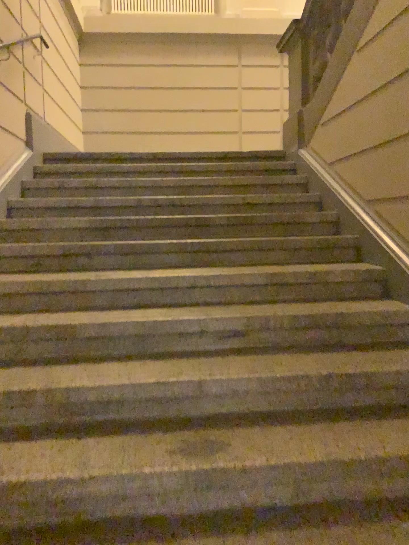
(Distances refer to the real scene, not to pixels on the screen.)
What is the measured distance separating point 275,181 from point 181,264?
1601 millimetres

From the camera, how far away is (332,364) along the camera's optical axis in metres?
1.77

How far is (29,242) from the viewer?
2641 mm

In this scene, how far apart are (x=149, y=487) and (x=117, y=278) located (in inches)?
47.8

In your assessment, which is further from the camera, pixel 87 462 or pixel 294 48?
pixel 294 48

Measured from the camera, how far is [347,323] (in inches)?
81.1

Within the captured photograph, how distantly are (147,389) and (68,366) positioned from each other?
363 millimetres

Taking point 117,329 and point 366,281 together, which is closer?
point 117,329

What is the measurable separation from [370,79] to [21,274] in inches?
85.3

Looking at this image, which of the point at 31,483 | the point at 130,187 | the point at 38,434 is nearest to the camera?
the point at 31,483

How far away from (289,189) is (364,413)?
7.43 feet

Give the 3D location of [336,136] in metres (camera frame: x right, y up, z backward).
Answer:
(0.89, 0.88, -3.06)

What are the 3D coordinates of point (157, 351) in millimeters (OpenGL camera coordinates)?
(-194, -358, -1922)

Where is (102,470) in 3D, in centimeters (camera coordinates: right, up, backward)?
(-30, -60, -133)

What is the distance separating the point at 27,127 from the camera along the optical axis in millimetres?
3404

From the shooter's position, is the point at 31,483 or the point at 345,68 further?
the point at 345,68

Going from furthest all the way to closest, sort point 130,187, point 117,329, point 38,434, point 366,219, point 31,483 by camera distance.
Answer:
point 130,187
point 366,219
point 117,329
point 38,434
point 31,483

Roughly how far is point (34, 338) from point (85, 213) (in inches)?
53.4

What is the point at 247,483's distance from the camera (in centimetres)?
133

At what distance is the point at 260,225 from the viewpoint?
120 inches

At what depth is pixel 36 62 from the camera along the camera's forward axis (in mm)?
4059

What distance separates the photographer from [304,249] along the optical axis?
272 centimetres

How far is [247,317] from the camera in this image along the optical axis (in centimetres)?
206
